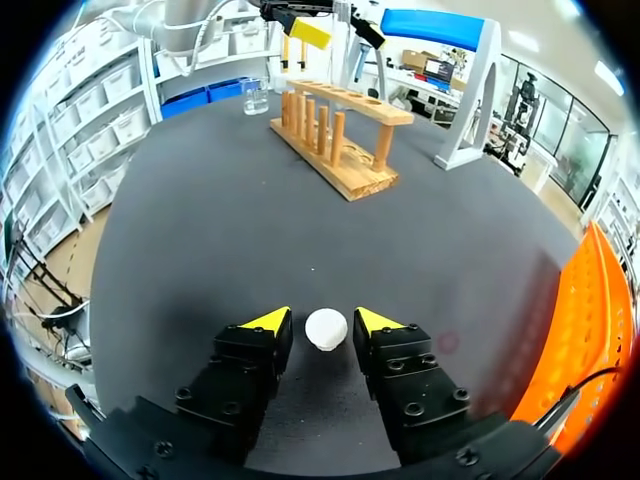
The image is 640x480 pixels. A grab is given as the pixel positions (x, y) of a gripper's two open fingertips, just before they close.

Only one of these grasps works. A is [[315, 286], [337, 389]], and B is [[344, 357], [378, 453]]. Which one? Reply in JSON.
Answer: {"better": "A", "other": "misses"}

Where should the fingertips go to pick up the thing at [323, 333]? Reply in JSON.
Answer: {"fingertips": [[291, 329], [360, 339]]}

